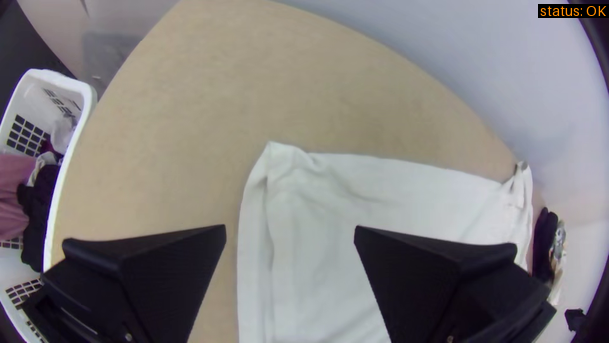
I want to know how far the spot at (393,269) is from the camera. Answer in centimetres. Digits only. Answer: 7.1
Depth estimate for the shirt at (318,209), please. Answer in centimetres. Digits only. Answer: 19.9
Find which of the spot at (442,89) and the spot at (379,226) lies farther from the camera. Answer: spot at (442,89)
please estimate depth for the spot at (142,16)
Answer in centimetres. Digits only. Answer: 29.0
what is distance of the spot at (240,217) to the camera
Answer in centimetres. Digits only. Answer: 18.6
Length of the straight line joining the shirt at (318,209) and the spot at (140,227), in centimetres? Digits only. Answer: 17.0
